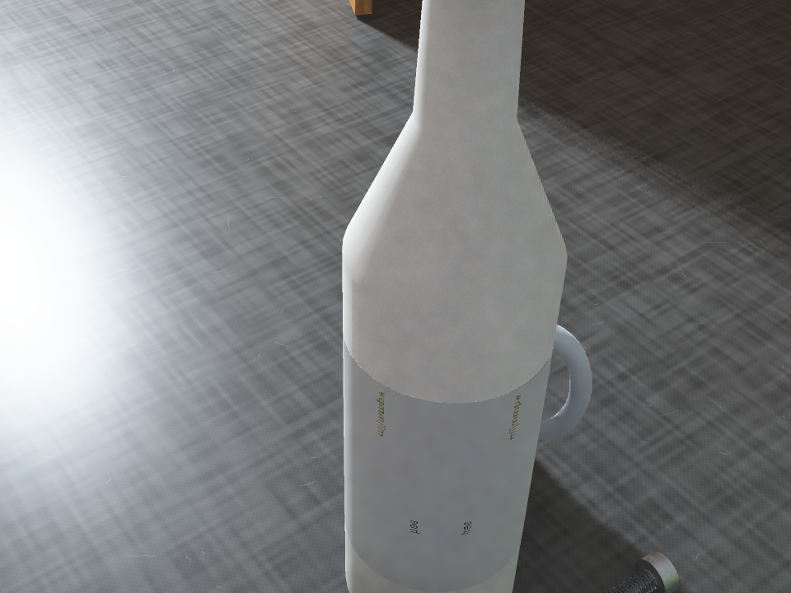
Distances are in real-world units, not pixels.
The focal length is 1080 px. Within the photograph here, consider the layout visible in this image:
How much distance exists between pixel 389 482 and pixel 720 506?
0.202m

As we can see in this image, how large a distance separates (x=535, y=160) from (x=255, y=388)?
0.278 m

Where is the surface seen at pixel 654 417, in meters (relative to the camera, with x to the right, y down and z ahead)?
(0.134, 0.063, 0.563)

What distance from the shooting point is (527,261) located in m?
0.340

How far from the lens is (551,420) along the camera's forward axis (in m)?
0.508

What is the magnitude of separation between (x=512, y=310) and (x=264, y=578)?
21.0 cm

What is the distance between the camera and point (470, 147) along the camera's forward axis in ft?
1.053

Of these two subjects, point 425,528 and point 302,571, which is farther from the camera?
point 302,571

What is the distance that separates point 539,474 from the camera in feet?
1.746

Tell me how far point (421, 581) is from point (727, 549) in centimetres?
16.0

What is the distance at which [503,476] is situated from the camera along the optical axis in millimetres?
397

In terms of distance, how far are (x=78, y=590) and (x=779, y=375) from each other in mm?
375

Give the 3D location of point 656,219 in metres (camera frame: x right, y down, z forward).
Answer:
(0.167, -0.049, 0.692)

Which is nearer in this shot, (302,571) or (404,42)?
(302,571)

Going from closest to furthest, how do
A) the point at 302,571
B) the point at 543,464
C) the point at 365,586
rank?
the point at 365,586
the point at 302,571
the point at 543,464

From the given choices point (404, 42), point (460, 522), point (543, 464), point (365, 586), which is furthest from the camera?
point (404, 42)

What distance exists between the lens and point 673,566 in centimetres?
47.2

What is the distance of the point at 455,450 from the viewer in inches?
14.86

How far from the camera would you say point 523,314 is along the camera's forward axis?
1.127ft

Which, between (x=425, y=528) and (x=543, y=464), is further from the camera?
(x=543, y=464)

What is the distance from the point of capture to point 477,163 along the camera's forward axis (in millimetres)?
323

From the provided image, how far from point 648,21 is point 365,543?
610mm

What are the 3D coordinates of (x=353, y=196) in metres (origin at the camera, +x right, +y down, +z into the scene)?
(-0.027, -0.065, 0.703)
